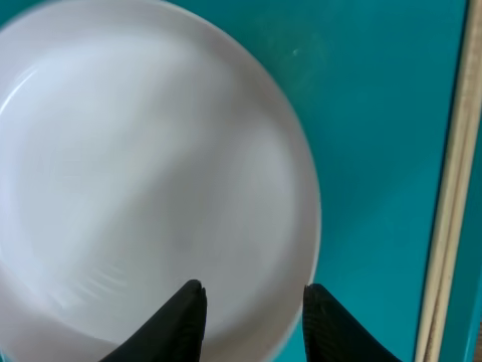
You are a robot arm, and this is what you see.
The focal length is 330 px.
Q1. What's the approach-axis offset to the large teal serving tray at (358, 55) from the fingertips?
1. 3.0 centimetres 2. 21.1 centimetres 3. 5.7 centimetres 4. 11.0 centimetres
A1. 4.

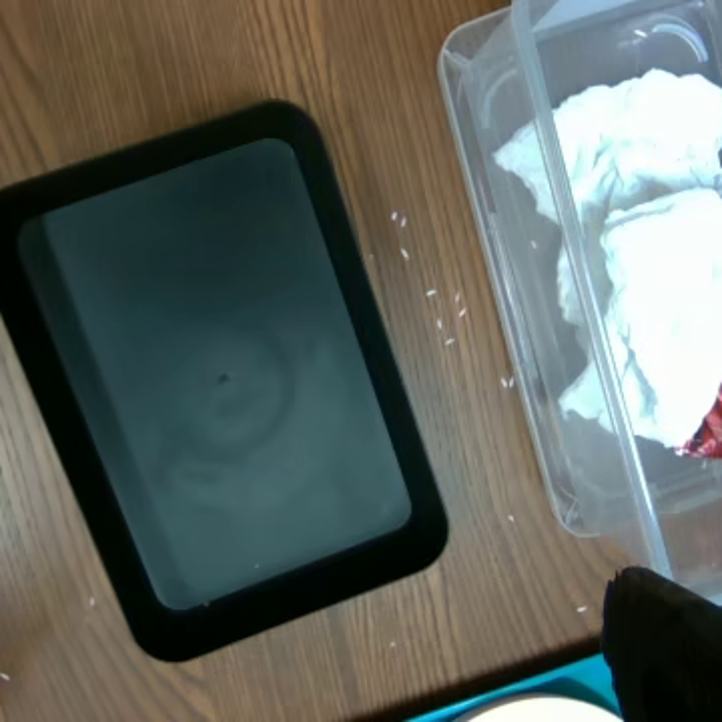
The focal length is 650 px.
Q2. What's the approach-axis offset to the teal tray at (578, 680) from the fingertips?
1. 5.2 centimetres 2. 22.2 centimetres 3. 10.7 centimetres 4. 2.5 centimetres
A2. 2.

